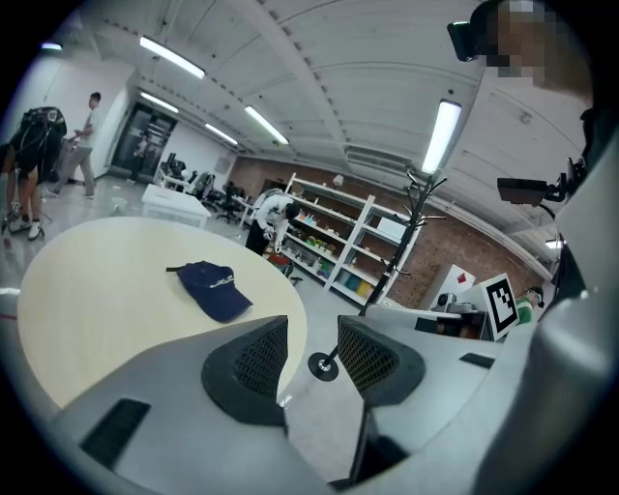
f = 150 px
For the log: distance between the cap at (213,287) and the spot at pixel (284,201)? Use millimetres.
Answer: ~1791mm
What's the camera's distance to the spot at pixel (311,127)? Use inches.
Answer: Roughly 101.6in.
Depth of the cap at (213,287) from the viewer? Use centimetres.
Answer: 34.1cm.
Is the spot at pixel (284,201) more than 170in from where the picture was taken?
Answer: no
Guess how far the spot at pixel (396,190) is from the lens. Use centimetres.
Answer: I'd estimate 281.3cm.
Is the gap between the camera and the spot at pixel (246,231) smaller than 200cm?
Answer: no
